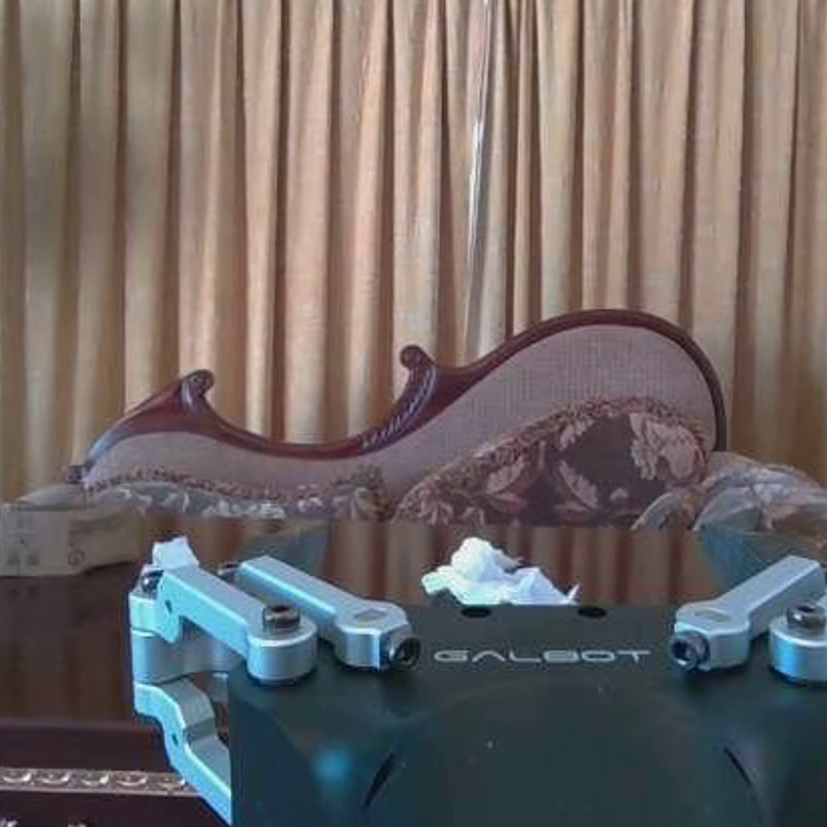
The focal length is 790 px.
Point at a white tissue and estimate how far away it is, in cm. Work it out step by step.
Location: (482, 577)
Edges: (448, 565), (575, 597)
Size in the image = √((575 − 448)² + (597 − 565)²) = 131 px
Physical size ≈ 10.5 cm
Distance from the camera = focal length × physical size / size in the image = 790 × 10.5 / 131 = 63.3 cm
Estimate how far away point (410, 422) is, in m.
2.033
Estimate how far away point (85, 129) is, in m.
2.519
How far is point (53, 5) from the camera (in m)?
2.502
